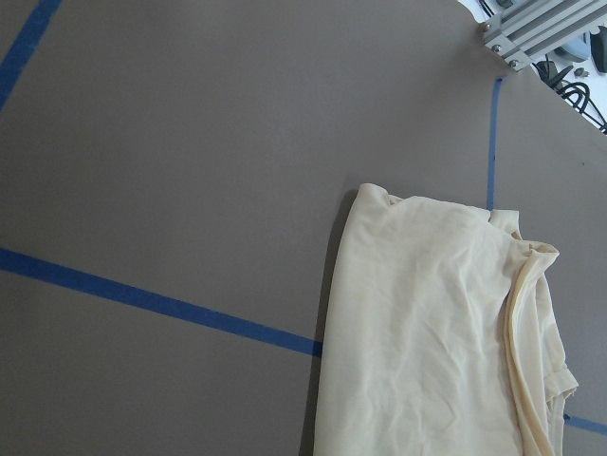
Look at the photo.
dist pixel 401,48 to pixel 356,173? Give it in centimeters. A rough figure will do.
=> about 15 cm
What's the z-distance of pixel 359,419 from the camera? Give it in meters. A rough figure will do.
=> about 0.30 m
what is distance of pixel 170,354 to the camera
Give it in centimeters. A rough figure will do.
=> about 24 cm
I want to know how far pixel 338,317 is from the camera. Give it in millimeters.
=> about 308 mm
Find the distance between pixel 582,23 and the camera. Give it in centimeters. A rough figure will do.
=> about 45 cm
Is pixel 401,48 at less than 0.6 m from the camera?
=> yes
